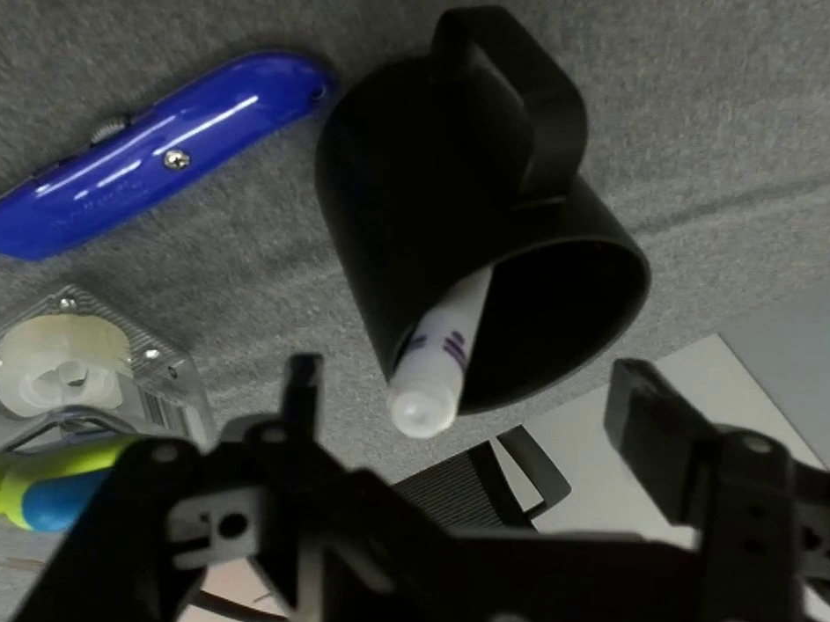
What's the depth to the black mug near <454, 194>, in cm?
I'd estimate 18.5 centimetres.
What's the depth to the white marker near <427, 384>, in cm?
I'd estimate 15.1 centimetres.
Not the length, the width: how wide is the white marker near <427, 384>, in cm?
I'd say 1.6 centimetres.
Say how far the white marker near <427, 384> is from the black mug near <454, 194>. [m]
Straight line: 0.062 metres.
